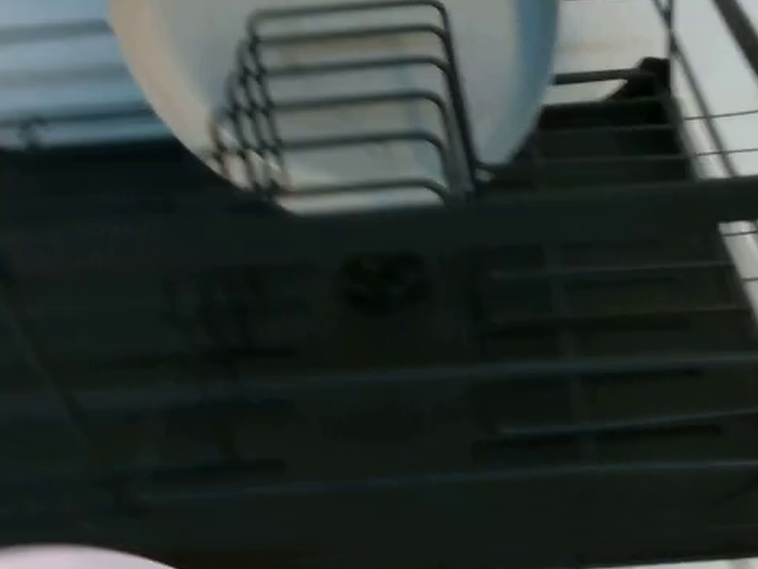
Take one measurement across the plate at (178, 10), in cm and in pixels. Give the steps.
Actual size ≈ 18.0 cm
Opposite edges: (141, 85), (548, 85)
Size in pixels = 548 - 141 = 407 px
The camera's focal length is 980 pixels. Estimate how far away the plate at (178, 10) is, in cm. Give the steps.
Distance = focal length × actual size / size in pixels = 980 × 18.0 / 407 = 43.3 cm
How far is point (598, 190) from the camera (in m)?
0.239
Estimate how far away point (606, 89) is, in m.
0.543
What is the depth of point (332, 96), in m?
0.463
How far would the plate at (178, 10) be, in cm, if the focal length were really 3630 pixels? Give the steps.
Distance = focal length × actual size / size in pixels = 3630 × 18.0 / 407 = 160.5 cm
